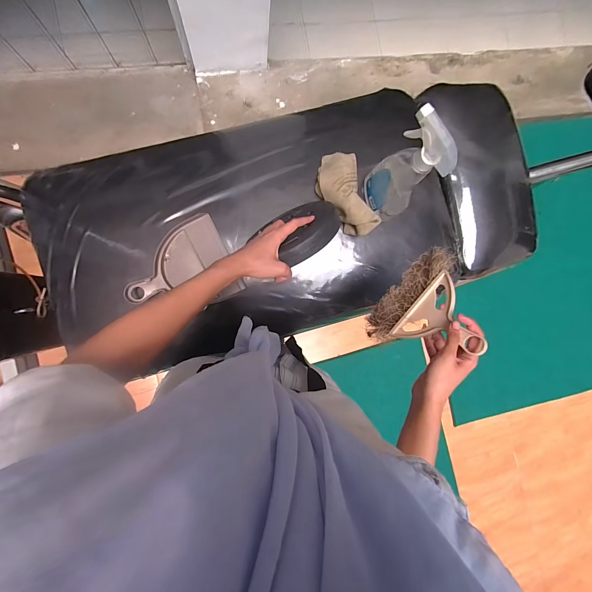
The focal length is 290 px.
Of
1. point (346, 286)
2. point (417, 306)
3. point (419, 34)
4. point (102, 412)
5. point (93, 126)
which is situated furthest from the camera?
point (419, 34)

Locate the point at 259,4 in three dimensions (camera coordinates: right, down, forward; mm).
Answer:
(-128, -1021, 1031)

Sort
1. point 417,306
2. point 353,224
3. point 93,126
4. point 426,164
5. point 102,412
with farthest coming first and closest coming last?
1. point 93,126
2. point 353,224
3. point 417,306
4. point 426,164
5. point 102,412

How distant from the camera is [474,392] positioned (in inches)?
69.50

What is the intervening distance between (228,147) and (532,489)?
6.579 feet

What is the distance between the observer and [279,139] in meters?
0.589

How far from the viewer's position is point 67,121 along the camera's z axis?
43.77 inches

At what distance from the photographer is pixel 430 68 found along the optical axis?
130.1 centimetres

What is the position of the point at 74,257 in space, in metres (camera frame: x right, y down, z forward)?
(-0.420, -0.073, 0.558)

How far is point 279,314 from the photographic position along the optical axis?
618 millimetres

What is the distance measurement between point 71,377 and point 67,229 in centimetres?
47.2

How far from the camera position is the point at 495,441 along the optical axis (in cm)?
142.3

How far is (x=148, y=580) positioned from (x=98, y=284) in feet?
1.852

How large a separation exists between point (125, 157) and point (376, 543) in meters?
0.710

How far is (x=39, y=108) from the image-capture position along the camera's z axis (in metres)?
1.075

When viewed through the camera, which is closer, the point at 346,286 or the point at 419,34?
the point at 346,286

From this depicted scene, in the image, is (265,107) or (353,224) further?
(265,107)

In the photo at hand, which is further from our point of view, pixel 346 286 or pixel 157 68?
pixel 157 68

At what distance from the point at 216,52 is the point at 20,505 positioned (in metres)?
1.419

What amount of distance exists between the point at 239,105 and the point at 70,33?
44.95 inches

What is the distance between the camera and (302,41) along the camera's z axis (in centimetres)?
154.2

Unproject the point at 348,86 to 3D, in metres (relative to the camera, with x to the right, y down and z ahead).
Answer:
(0.217, -0.866, 1.217)

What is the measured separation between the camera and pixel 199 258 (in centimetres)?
55.9
